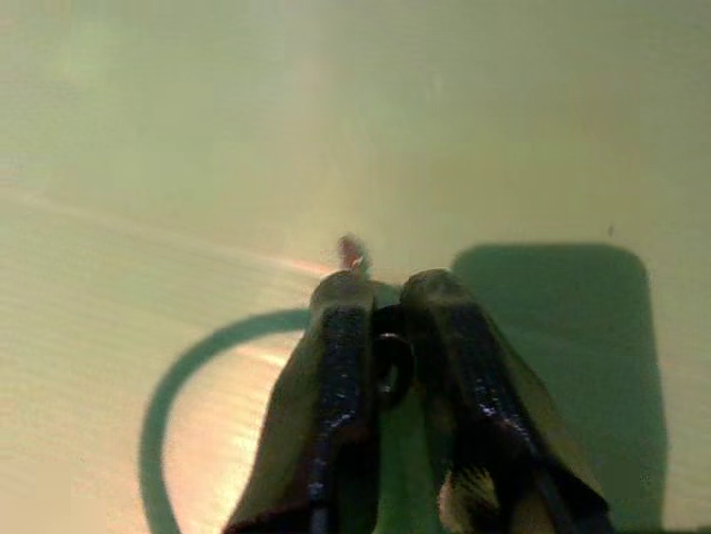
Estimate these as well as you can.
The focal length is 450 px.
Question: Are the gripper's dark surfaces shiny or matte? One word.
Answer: Shiny

Question: What's the depth of the surface at (611, 247) in this frame? Tell me briefly.
Answer: The surface at (611, 247) sits about 0.111 metres away.

Question: camera to the surface at (112, 407) distance pls
Tell me briefly.
Answer: Estimated at 0.114 metres.

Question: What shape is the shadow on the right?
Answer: Rounded rectangle

Question: What's the range from the camera to the spot near (390, 361)? Tell me briefly.
Answer: Close to 0.102 metres.

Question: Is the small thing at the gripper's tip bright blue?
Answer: No, it's reddish-brown

Question: What's the length of the vector from the spot near (390, 361) to the surface at (212, 324)? Tell me briefly.
Answer: Approximately 0.050 metres.

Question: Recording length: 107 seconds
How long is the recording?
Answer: 107 seconds

